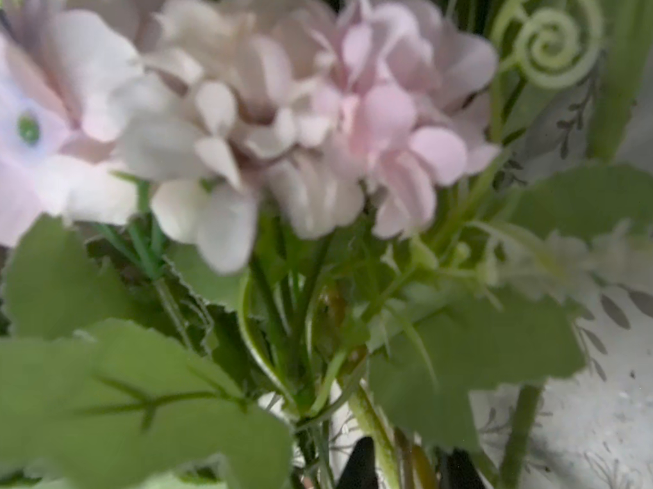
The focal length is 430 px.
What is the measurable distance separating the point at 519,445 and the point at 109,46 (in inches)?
5.62

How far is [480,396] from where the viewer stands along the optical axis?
0.14 meters

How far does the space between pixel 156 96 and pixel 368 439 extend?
0.238 feet

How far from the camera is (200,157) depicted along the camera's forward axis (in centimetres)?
6.3

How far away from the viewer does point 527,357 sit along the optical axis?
0.07 meters

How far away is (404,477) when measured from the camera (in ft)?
0.38

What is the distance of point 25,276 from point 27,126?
25mm

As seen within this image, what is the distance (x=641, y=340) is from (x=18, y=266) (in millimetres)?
146

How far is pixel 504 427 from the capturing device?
140mm

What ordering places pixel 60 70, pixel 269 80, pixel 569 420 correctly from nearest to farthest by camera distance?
pixel 269 80 < pixel 60 70 < pixel 569 420

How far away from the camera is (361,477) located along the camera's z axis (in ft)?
0.27

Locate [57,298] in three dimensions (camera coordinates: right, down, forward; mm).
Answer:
(-49, 9, 94)

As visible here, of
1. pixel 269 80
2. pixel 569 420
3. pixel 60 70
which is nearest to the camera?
pixel 269 80

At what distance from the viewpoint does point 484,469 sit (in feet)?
0.46

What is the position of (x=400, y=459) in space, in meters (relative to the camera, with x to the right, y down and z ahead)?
(0.021, 0.054, 0.118)

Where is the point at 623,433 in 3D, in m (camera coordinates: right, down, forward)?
(0.086, 0.052, 0.114)

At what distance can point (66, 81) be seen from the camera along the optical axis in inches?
3.26

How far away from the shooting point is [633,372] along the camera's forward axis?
0.11 metres

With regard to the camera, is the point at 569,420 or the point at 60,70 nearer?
the point at 60,70
